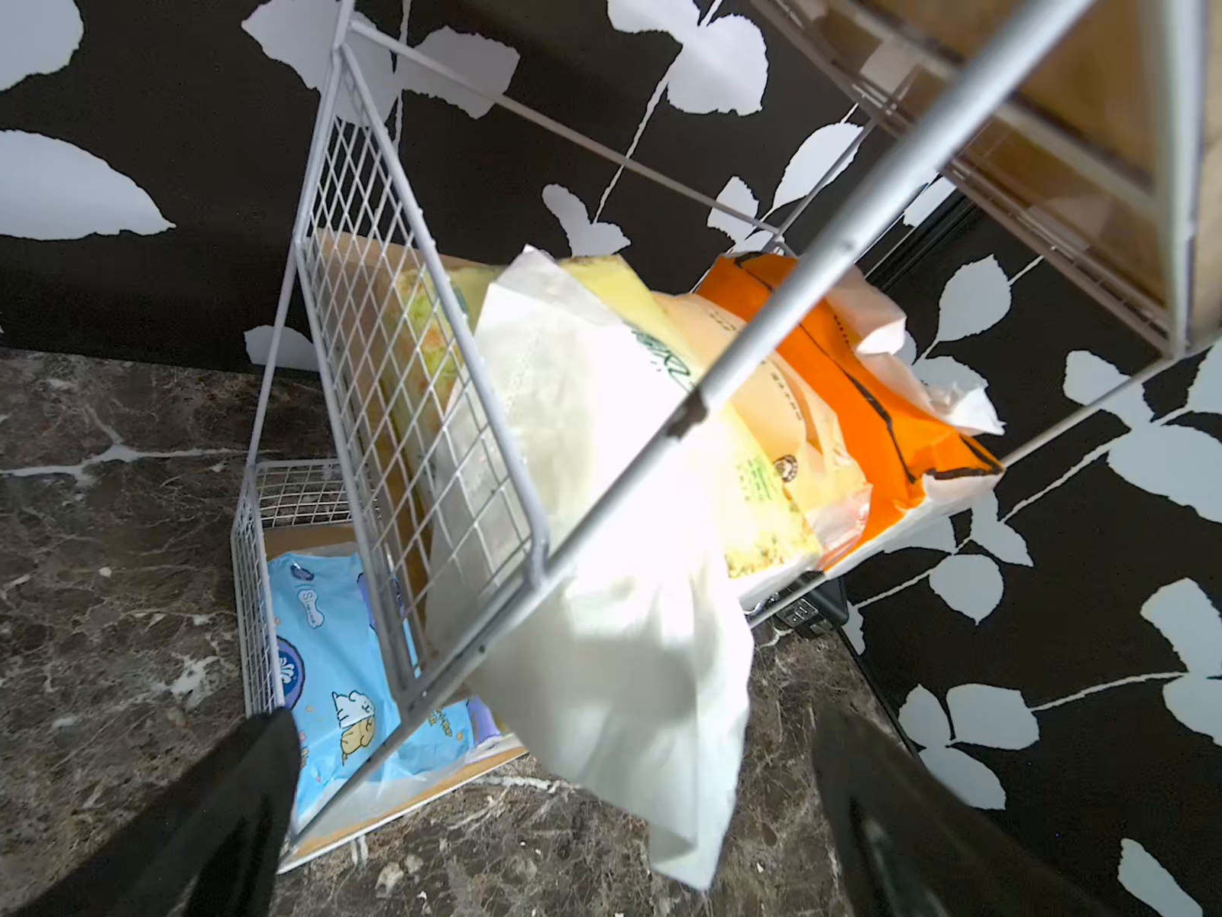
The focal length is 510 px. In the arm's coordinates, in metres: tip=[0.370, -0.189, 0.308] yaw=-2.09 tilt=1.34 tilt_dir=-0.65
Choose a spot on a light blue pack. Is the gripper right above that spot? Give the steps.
Light blue pack: at (337, 695)
Spot straight below the gripper: (566, 735)
Offset right in the image ≈ -0.017 m
Offset up in the image ≈ 0.089 m
Image right, in the arm's axes = (cos(yaw), sin(yaw)) = (cos(-2.09), sin(-2.09)) = (-0.496, -0.868)
Image up, in the arm's axes = (-sin(yaw), cos(yaw)) = (0.868, -0.496)
Move = offset right · image right + offset up · image up = -0.017 · (-0.496, -0.868) + 0.089 · (0.868, -0.496) = (0.086, -0.029) m
New position = tip + move = (0.370, -0.189) + (0.086, -0.029) = (0.456, -0.218) m
Distance to move = √(0.086² + (-0.029)²) = 0.091 m
Lined up (within 0.02 m)? 0.091 ≥ 0.02, so no
